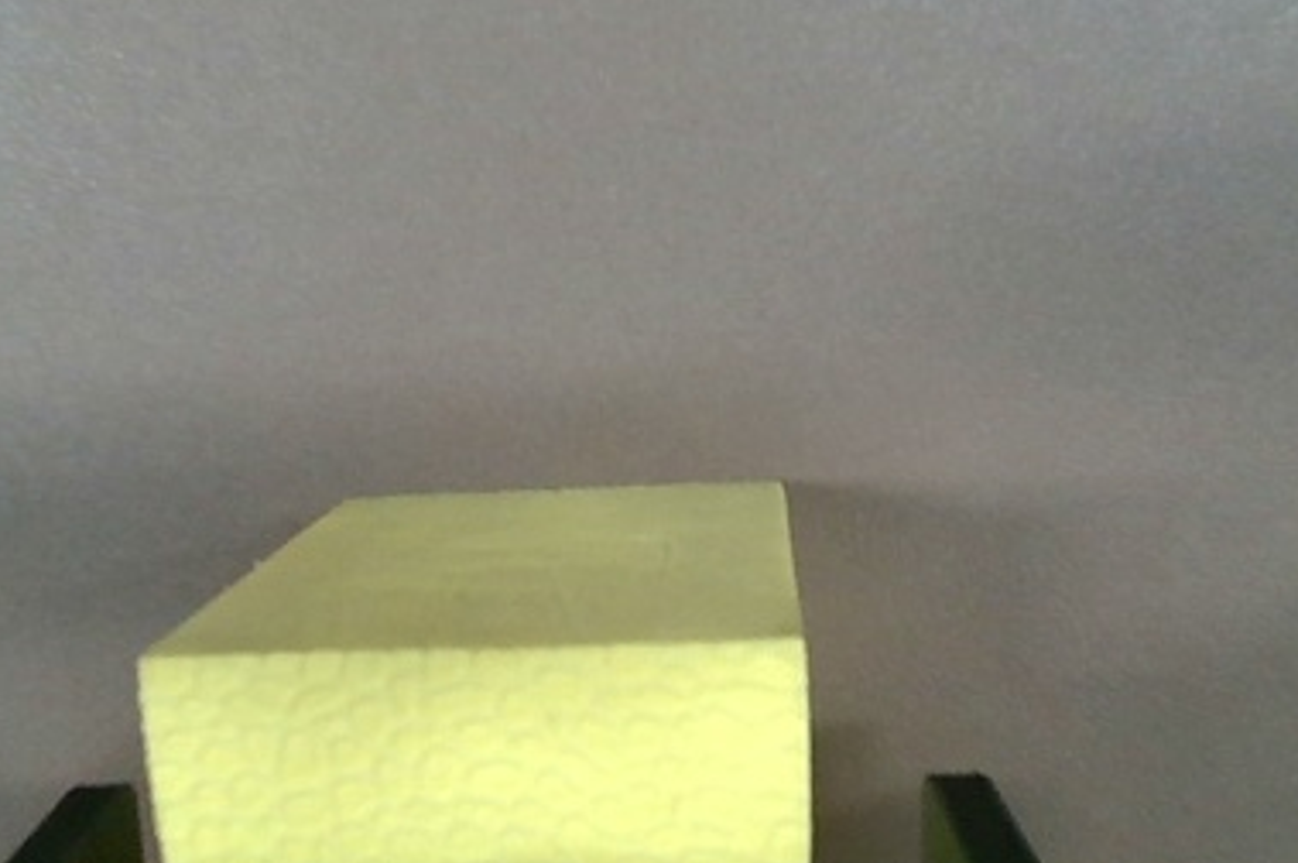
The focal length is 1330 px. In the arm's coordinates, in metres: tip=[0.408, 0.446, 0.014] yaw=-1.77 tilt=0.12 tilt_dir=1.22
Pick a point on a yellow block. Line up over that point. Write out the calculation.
Yellow block: pixel (498, 806)
Going straight down, the gripper lands at: (537, 799)
Offset right in the image ~ 0.005 m, ignoring height (the point only appears left of the landing spot because of the viewpoint)
Offset up in the image ~ 0.022 m
Image right, in the arm's axes = (cos(yaw), sin(yaw)) = (cos(-1.77), sin(-1.77)) = (-0.198, -0.980)
Image up, in the arm's axes = (-sin(yaw), cos(yaw)) = (0.980, -0.198)
Move = offset right * image right + offset up * image up = 0.005 * (-0.198, -0.980) + 0.022 * (0.980, -0.198) = (0.021, -0.009) m
Goal = tip + move = (0.408, 0.446) + (0.021, -0.009) = (0.429, 0.437) m
Length of the move = sqrt(0.021**2 + (-0.009)**2) = 0.023 m
Lined up already (within 0.02 m)? 0.023 >= 0.02, so no
